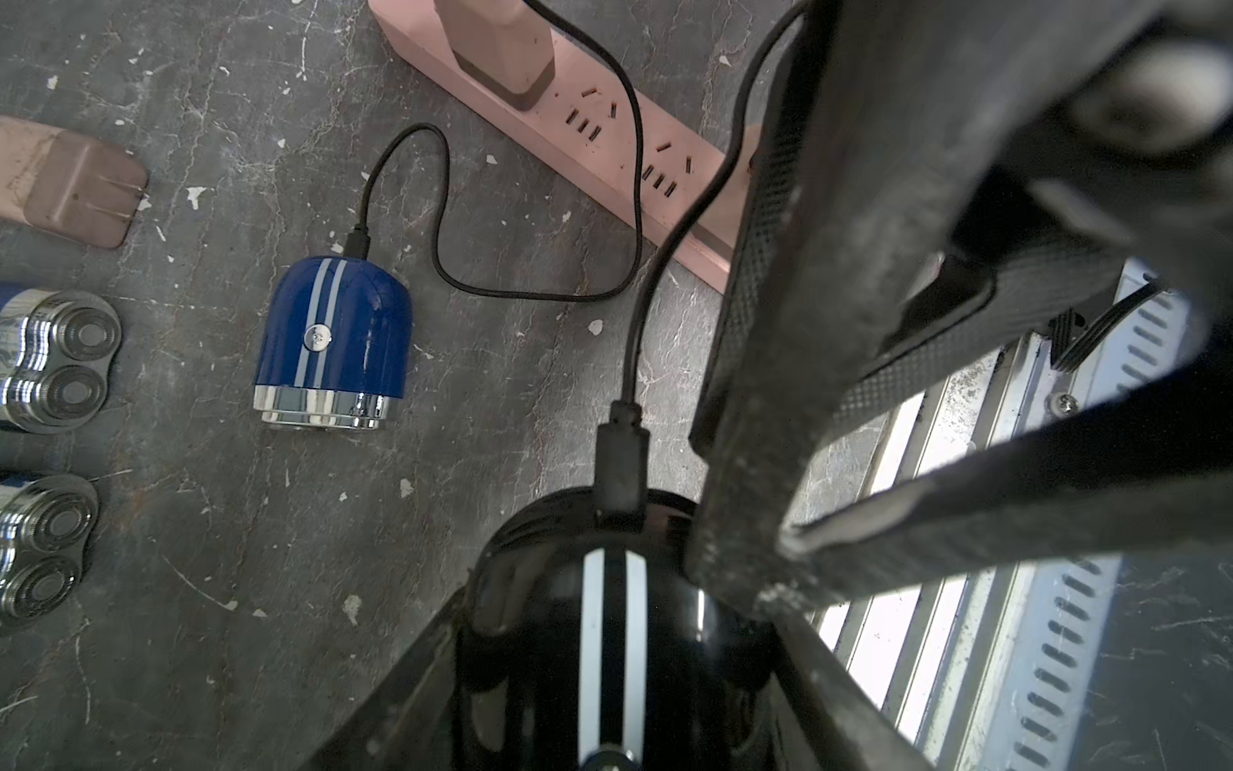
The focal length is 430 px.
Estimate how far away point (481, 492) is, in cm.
19.7
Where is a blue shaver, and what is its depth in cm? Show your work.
Location: (331, 371)
Endpoints: (324, 427), (346, 256)
Size in pixels = sqrt((346 - 324)^2 + (427 - 256)^2) = 172 px
True size: about 6.6 cm
Distance from the camera = focal length * true size / size in pixels = 430 * 6.6 / 172 = 16.5 cm
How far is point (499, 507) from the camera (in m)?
0.197
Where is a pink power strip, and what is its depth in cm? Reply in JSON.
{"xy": [575, 130], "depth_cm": 19.4}
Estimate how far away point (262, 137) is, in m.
0.213
